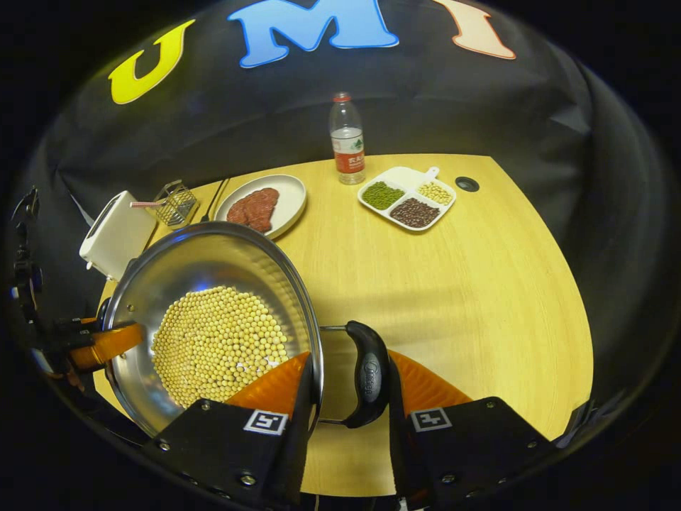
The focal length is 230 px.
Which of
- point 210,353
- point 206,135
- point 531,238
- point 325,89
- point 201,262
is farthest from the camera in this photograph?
point 206,135

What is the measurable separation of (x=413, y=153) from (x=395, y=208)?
0.879 ft

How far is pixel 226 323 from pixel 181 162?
61.7 cm

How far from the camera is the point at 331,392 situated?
0.230 metres

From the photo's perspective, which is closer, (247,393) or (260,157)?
(247,393)

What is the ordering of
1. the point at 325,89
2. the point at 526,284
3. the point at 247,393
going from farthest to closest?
the point at 325,89 > the point at 526,284 > the point at 247,393

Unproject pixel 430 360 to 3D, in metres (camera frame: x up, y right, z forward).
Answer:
(-0.145, 0.110, 0.237)

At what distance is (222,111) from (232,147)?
0.129 meters

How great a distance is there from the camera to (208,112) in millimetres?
391

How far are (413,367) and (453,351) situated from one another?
17.1 cm

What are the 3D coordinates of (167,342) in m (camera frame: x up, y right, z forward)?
(-0.118, -0.212, 0.199)

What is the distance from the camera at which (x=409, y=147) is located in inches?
19.97

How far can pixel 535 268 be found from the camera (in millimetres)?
273

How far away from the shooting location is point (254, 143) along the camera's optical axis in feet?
1.640

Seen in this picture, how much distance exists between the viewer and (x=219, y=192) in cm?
54.7

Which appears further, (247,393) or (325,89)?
(325,89)

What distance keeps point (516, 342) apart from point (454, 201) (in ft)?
0.999

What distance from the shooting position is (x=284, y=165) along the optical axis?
573mm

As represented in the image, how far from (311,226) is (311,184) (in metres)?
0.152

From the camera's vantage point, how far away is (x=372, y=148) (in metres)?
0.518

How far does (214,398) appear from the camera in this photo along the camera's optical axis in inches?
6.23

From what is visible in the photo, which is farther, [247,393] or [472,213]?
[472,213]

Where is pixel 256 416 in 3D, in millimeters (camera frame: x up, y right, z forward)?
(-69, -33, 62)
